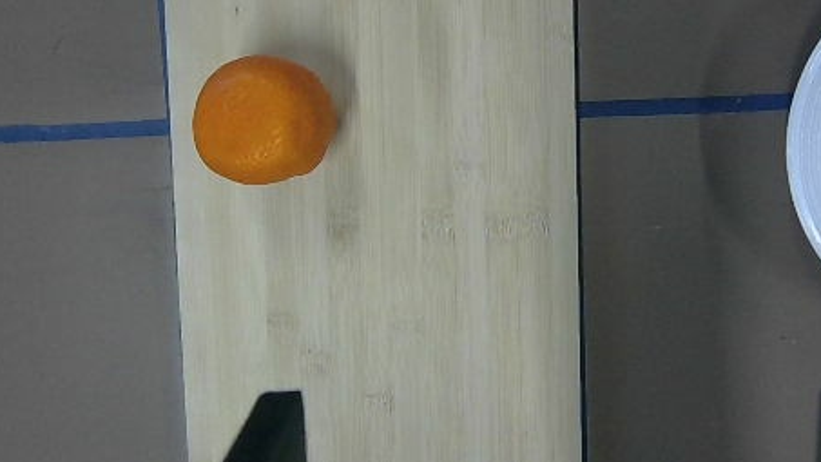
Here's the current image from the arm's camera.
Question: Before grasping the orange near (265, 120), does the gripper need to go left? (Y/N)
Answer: Y.

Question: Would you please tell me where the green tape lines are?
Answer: The tape lines are blue, on either side of the board.

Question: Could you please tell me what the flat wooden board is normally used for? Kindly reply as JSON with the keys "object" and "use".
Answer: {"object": "wooden board", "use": "cutting or serving food"}

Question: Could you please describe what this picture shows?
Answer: An orange fruit rests on a pale wooden board lying on a grey-brown surface with blue lines, with part of a white round object at the right edge and a dark gripper tip at the bottom.

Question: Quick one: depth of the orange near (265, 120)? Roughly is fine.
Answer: 44cm.

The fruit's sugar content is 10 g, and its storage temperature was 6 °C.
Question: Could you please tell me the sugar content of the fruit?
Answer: 10 g

